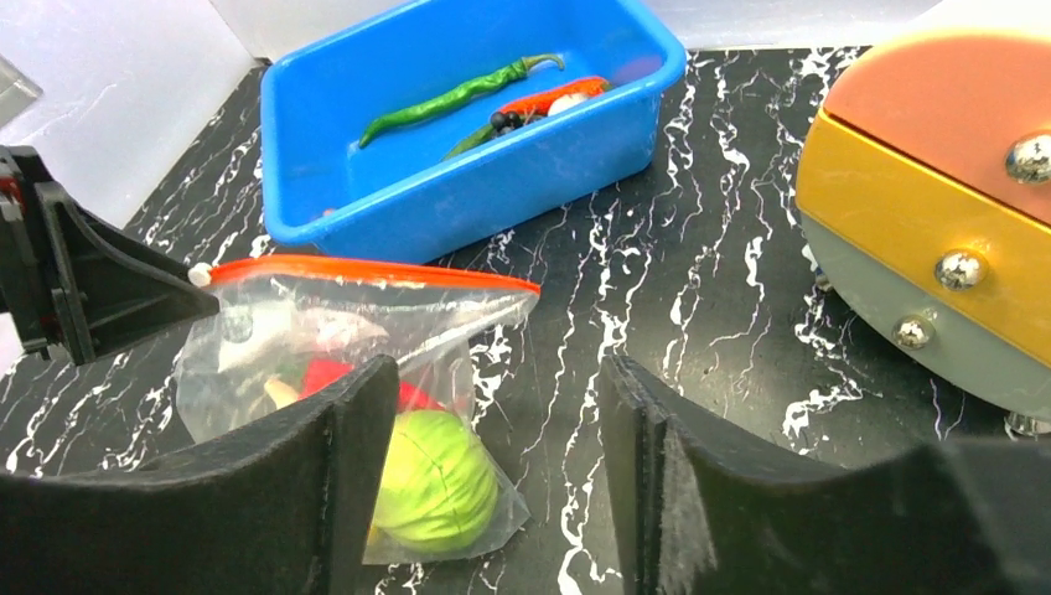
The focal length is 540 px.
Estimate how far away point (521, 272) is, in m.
0.527
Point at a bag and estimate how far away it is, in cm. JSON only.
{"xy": [319, 312], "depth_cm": 33.7}
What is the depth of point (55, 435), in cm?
56.8
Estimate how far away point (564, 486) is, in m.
0.409
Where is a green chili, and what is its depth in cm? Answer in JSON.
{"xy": [512, 73], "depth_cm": 67.2}
